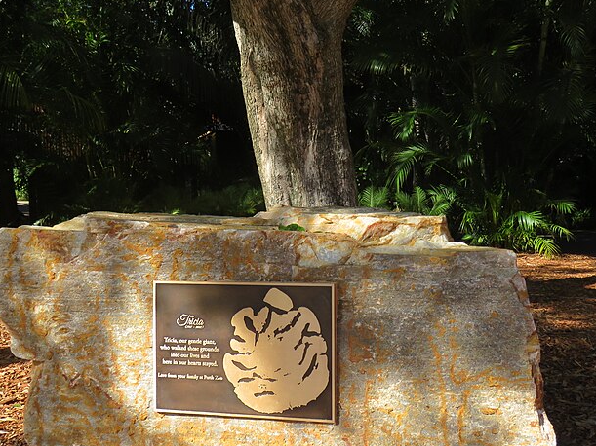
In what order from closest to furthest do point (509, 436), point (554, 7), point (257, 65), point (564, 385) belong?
point (509, 436) < point (564, 385) < point (257, 65) < point (554, 7)

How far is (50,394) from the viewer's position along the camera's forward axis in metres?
3.03

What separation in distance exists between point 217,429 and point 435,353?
1.02 m

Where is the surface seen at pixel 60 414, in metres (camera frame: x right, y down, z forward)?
(-1.10, 0.89, 3.02)

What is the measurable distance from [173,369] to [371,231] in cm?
112

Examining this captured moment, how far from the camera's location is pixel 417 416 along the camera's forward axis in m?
2.59

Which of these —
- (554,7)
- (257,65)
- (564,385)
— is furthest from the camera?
(554,7)

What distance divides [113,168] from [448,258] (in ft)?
33.1

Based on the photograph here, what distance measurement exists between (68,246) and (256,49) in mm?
2375

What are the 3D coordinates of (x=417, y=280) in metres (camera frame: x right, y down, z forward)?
(0.48, 0.23, 2.56)

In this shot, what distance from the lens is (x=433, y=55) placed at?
9.94m

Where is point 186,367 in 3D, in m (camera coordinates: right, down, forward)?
(-0.49, 0.63, 2.82)

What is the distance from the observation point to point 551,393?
12.5 feet

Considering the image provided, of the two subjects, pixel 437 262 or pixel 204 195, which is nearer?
pixel 437 262

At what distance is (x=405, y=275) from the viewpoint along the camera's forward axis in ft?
8.44

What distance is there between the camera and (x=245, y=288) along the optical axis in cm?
274

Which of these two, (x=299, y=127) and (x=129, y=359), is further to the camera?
(x=299, y=127)

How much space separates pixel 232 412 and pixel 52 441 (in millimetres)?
940

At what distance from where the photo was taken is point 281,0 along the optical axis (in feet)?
15.0

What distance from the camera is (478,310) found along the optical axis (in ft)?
8.25

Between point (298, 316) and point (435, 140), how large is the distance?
28.0 ft

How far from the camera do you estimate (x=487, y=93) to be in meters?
9.18

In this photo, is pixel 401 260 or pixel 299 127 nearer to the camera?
pixel 401 260
